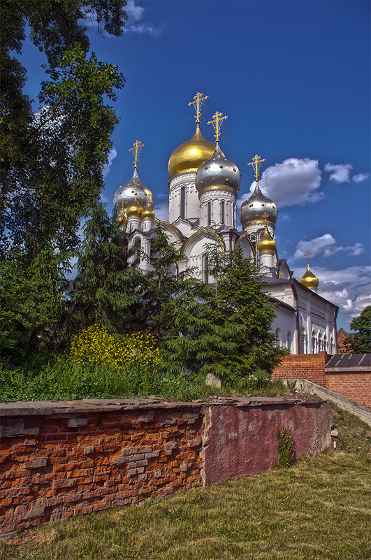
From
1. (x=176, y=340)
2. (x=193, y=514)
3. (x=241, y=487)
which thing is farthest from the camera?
(x=176, y=340)

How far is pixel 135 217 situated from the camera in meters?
28.1

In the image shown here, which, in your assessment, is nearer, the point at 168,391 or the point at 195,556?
the point at 195,556

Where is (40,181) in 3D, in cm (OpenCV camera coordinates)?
(-283, -193, 862)

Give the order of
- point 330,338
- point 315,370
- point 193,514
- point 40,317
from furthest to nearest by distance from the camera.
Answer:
point 330,338 → point 315,370 → point 40,317 → point 193,514

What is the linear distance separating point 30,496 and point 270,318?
21.8 ft

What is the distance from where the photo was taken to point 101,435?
4.04 m

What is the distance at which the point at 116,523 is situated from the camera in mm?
3754

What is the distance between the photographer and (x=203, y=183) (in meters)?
25.8

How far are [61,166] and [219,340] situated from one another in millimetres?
4697

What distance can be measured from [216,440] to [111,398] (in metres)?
1.45

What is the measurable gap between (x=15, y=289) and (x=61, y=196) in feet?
9.21

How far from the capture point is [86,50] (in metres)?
9.65

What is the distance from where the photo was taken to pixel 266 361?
29.1ft

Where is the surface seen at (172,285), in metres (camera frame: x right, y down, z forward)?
(-0.33, 0.14, 11.08)

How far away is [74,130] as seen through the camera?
8.80 metres

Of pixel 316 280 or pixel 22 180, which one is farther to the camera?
pixel 316 280

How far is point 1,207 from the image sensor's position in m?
8.12

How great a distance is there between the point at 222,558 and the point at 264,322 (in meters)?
6.30

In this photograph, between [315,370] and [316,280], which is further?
[316,280]

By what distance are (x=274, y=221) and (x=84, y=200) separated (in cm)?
2481

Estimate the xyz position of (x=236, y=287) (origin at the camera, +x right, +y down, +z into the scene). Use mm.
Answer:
(1083, 163, 9344)

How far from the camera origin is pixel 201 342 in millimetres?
8641
